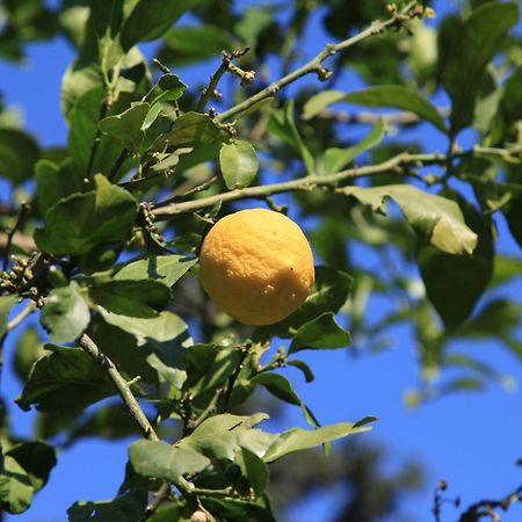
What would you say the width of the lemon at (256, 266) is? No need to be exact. 0.06 metres
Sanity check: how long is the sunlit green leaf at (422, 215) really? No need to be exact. 0.09 metres
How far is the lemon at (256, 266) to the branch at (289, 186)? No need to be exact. 0.14 metres
